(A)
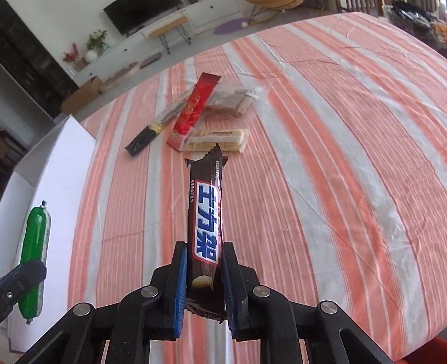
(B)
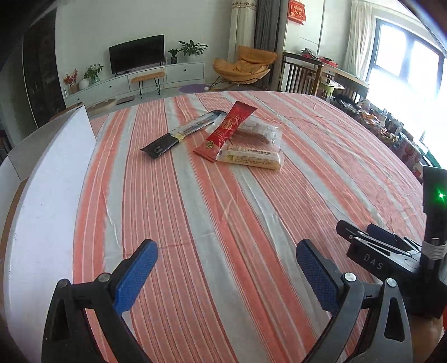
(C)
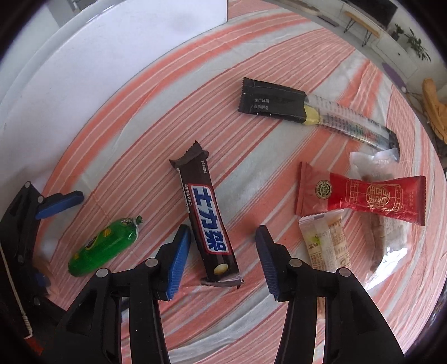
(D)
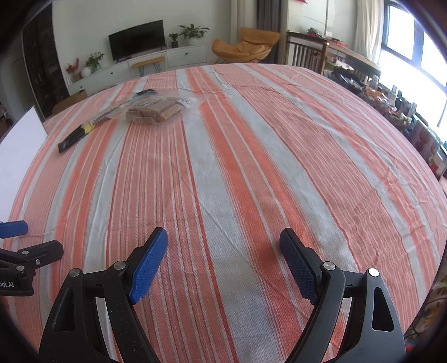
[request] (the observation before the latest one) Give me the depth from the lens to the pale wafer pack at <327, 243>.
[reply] 0.113 meters
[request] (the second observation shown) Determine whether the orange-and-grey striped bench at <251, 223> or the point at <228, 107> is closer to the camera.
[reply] the orange-and-grey striped bench at <251, 223>
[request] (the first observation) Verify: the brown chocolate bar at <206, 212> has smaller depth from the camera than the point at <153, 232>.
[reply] yep
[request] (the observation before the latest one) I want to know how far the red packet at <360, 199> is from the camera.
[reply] 0.102 meters
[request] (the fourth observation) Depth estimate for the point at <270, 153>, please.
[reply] 0.175 meters
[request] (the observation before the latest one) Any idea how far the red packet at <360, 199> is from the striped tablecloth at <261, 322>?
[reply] 0.128 meters
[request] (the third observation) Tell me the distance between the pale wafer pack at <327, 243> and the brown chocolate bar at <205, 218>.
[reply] 0.098 meters
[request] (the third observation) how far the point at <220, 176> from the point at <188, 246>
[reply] 0.059 meters
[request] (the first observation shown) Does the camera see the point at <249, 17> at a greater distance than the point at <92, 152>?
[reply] yep
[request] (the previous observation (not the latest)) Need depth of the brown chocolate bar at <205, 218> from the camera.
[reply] 0.110 meters
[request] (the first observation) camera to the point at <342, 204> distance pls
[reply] 0.208 meters
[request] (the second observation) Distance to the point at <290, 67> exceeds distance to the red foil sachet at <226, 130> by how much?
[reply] 1.487 meters
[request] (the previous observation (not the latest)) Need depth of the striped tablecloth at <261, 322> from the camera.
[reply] 0.107 meters
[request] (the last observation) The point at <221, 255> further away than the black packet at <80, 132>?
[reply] nope
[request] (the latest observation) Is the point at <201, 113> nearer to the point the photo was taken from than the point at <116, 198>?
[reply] nope
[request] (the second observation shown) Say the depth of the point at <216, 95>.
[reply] 0.510 meters
